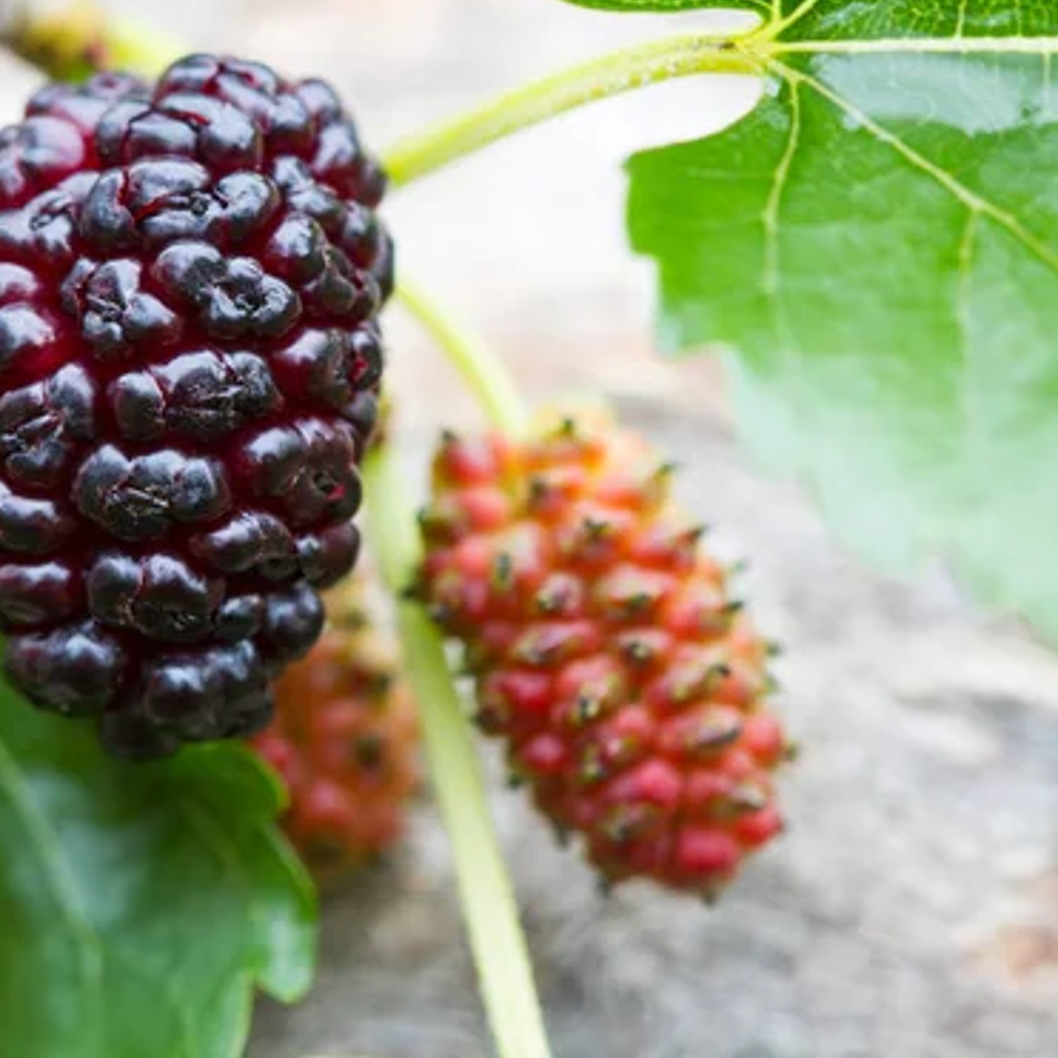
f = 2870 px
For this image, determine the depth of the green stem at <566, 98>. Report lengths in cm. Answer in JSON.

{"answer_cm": 10.4}

